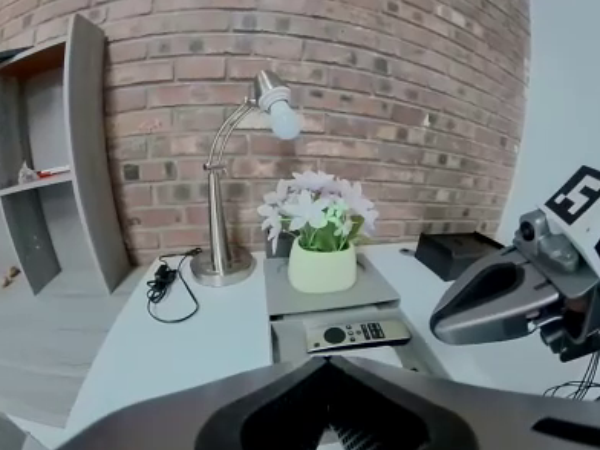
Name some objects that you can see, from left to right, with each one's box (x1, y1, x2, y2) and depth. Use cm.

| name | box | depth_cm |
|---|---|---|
| black cable | [147, 248, 202, 324] | 45.2 |
| silver desk lamp | [191, 70, 300, 286] | 50.8 |
| potted white flower | [257, 171, 378, 294] | 31.8 |
| remote control | [306, 320, 410, 354] | 35.2 |
| black box | [415, 233, 504, 282] | 54.7 |

